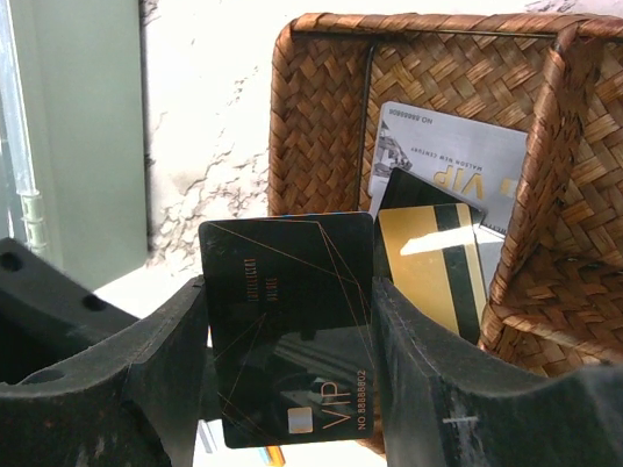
The distance from the camera to pixel (542, 9) is 19 centimeters.
Between pixel (26, 60) and pixel (300, 437), the one that lies farther from the camera is pixel (26, 60).
Pixel (308, 462) is at a depth of 39 centimeters.
The image puts pixel (394, 383) at a depth of 12 centimeters.
Between pixel (350, 430) and pixel (574, 192), the lens is nearest to pixel (350, 430).
Straight-line distance, pixel (394, 383) to pixel (26, 60): 31 centimeters.
